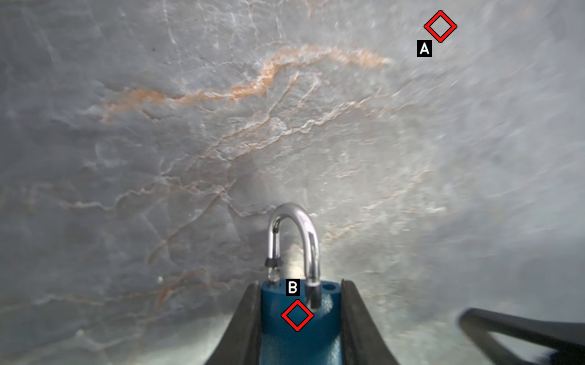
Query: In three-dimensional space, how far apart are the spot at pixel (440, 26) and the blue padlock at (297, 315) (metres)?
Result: 0.231
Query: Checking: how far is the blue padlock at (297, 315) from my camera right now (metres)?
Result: 0.079
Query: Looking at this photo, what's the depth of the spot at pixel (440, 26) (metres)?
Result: 0.175
